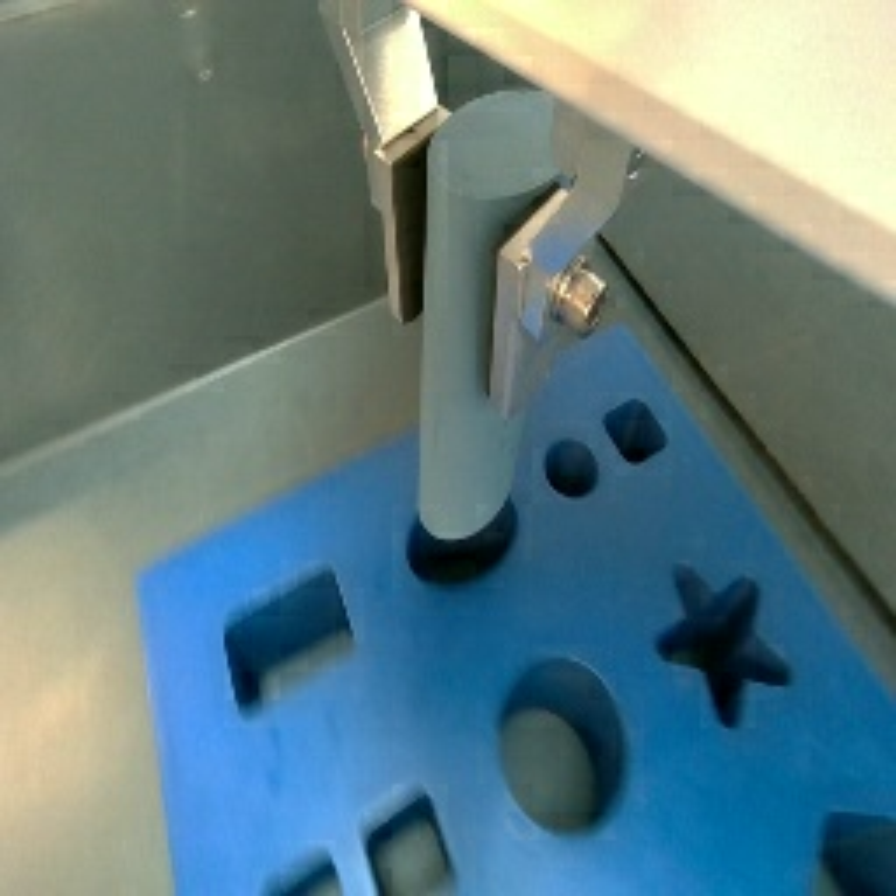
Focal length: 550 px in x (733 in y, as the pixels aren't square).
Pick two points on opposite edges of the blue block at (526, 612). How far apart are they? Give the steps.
Physical size ≈ 25.5 cm
Opposite edges: (141, 612), (827, 612)
Size in the image = 827 - 141 = 686 px
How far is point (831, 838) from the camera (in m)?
0.176
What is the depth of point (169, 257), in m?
0.284
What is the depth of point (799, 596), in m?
0.203
